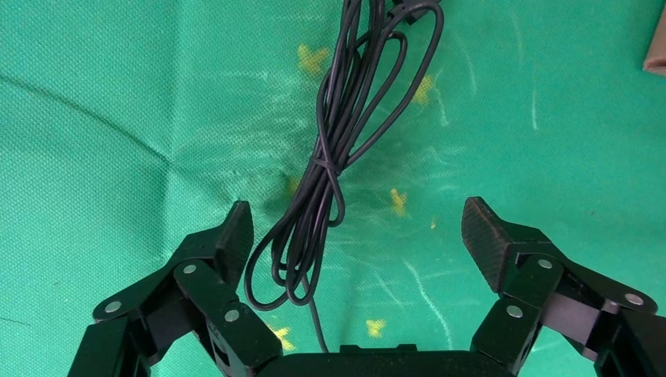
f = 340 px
1. Is the camera closer to point x=492, y=109 than to point x=420, y=328?
yes
2. Please compute the straight-line distance between point x=420, y=328 and point x=51, y=192. Answer in a sentence.
In the real scene, point x=420, y=328 and point x=51, y=192 are separated by 20 cm, point to point.
3. Taking 2.9 cm as the threshold, is point x=463, y=361 beyond it from the camera?
yes
4. If I'm looking through this camera, how far away is point x=184, y=343? Answer in a sentence.
The camera depth at point x=184, y=343 is 18 cm.
5. What's the depth to point x=39, y=340? Answer in a sentence.
As far as I can tell, point x=39, y=340 is 16 cm from the camera.
6. Tell me the distance from the viewpoint to point x=377, y=214. Answer in a sentence.
The distance from the camera to point x=377, y=214 comes out to 18 cm.
7. Give me the depth of point x=51, y=192. Answer in a sentence.
Along the camera's viewing axis, point x=51, y=192 is 14 cm out.
8. How far is point x=184, y=343 to point x=492, y=109? Answer in a sentence.
The straight-line distance between point x=184, y=343 and point x=492, y=109 is 20 cm.
